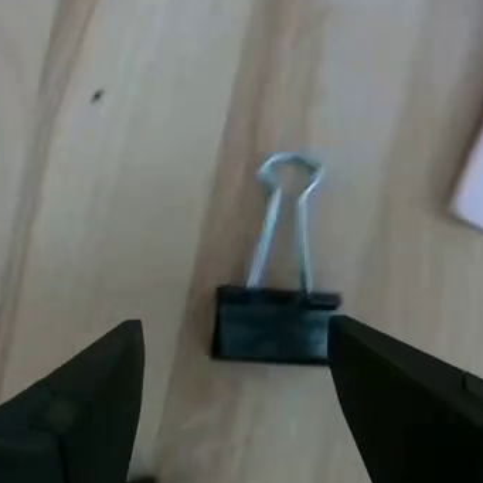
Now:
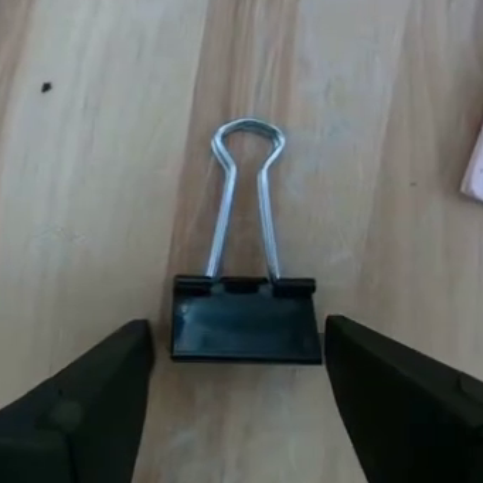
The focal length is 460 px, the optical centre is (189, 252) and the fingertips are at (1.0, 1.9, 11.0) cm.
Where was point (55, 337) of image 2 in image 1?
[91, 322]
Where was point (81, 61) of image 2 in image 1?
[129, 76]
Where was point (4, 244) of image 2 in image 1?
[47, 238]
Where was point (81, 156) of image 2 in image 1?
[123, 161]
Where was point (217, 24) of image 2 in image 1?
[250, 55]
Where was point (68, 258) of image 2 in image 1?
[106, 252]
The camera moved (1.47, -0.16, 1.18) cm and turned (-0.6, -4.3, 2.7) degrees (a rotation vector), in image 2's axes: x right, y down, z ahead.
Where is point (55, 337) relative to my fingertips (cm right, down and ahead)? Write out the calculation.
Match in image 1: (91, 322)
Lens distortion: small
With the camera's turn undone = (91, 322) rotated by (0.6, 4.3, -2.7) degrees = (130, 320)
Shift in x = 130 - 55 = 75 px
Pixels from centre = 130 - 189 = -59 px
Depth = (focal length * move right - pixels from centre * move ahead) / shift = (460 * 1.47 - (-59) * 1.18) / 75 = (676.2 - (-69.62)) / 75 = 745.82 / 75 = 9.9 cm
Right of the camera = (x - centre x) * depth / focal length = (55 - 189) * 9.9 / 460 = -2.9 cm
Down from the camera = (y - centre y) * depth / focal length = (337 - 252) * 9.9 / 460 = 1.8 cm
Offset = (right, down, depth) - fingertips = (-2.9, 1.8, 9.9) - (1.0, 1.9, 11.0) = (-3.9, -0.1, -1.1) cm
Between the fingers? maybe
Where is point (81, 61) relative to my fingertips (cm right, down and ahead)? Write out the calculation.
Match in image 1: (129, 76)
Lens distortion: small
With the camera's turn undone = (129, 76) rotated by (0.6, 4.3, -2.7) degrees = (155, 74)
Shift in x = 155 - 81 = 74 px
Pixels from centre = 155 - 189 = -34 px
Depth = (focal length * move right - pixels from centre * move ahead) / shift = (460 * 1.47 - (-34) * 1.18) / 74 = (676.2 - (-40.12)) / 74 = 716.32 / 74 = 9.7 cm
Right of the camera = (x - centre x) * depth / focal length = (81 - 189) * 9.7 / 460 = -2.3 cm
Down from the camera = (y - centre y) * depth / focal length = (61 - 252) * 9.7 / 460 = -4.0 cm
Offset = (right, down, depth) - fingertips = (-2.3, -4.0, 9.7) - (1.0, 1.9, 11.0) = (-3.3, -5.9, -1.3) cm
Between the fingers? no
